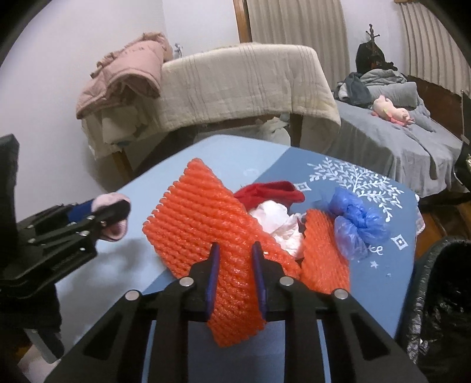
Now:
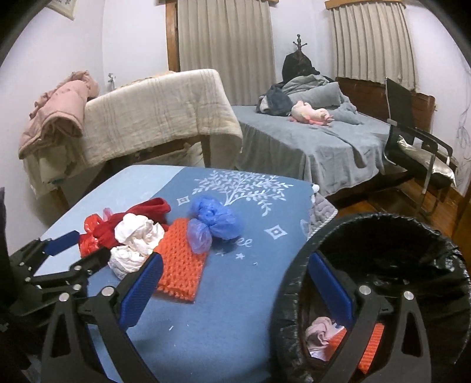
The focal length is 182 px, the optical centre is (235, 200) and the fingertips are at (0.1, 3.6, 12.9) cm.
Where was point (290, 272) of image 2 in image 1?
[412, 287]
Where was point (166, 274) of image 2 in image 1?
[326, 280]
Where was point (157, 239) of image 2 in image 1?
[295, 235]
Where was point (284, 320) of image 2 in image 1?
[414, 334]
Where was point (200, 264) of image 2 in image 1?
[348, 270]
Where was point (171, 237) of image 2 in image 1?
[315, 235]
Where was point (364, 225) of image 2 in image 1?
[456, 249]
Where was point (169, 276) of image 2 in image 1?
[329, 283]
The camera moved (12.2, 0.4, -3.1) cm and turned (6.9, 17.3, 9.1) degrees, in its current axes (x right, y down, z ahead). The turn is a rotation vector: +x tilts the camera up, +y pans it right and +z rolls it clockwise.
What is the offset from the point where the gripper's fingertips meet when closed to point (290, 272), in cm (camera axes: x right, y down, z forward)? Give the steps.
Match in image 1: (412, 287)
Lens distortion: too large to triangulate
Depth ≈ 18.9 cm
Right of the camera ≈ 6.2 cm
Down from the camera ≈ 8.1 cm
From the fingertips = (right, down, depth) - fingertips = (6.2, 8.1, 18.9) - (0.1, 3.6, 12.9) = (6.1, 4.5, 6.0) cm
Would closing now pinch that exact spot? no
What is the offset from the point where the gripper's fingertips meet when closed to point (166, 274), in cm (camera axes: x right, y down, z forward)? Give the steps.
Match in image 1: (326, 280)
Lens distortion: too large to triangulate
Depth ≈ 17.4 cm
Right of the camera ≈ -7.4 cm
Down from the camera ≈ 8.0 cm
From the fingertips = (right, down, depth) - fingertips = (-7.4, 8.0, 17.4) - (0.1, 3.6, 12.9) = (-7.5, 4.4, 4.5) cm
Would closing now pinch that exact spot? no
